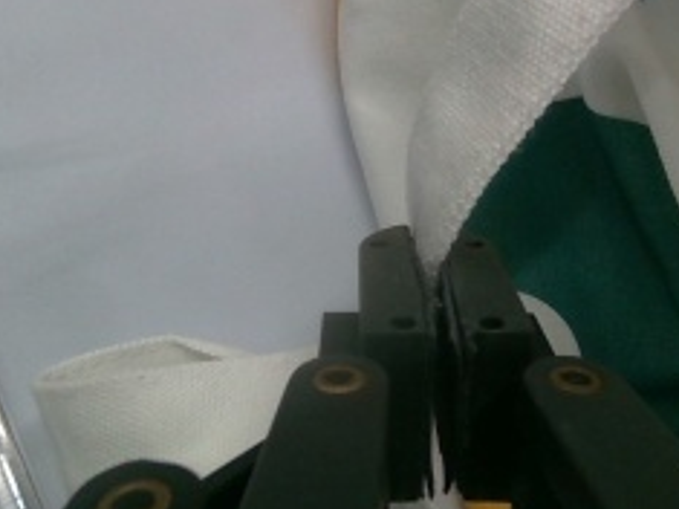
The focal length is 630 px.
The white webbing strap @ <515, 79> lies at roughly 3.6 inches from the camera.
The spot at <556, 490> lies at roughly 2.5 inches from the camera.
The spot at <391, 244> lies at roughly 4.3 inches from the camera.
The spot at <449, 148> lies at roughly 4.0 inches from the camera.
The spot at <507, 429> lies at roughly 3.1 inches from the camera.
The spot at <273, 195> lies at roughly 7.3 inches from the camera.
